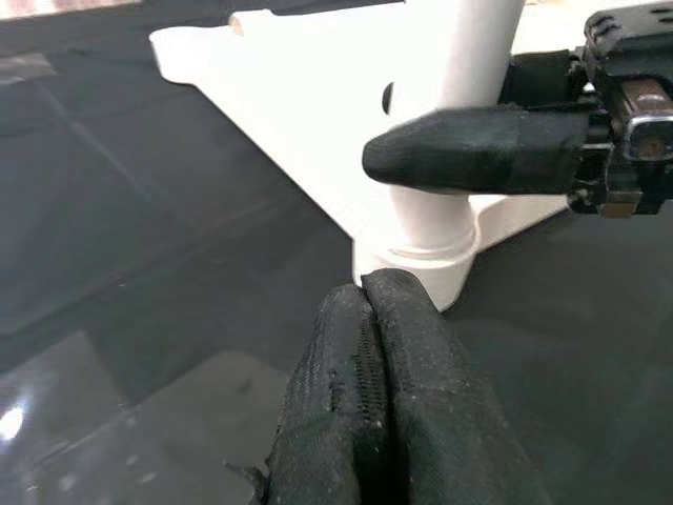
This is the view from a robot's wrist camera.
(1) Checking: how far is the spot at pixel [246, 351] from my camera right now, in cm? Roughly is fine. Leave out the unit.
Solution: 17
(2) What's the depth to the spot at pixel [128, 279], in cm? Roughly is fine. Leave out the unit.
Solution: 20
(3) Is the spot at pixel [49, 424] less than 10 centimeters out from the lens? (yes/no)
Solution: no
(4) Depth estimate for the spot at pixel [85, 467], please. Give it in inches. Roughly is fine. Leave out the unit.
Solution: 5
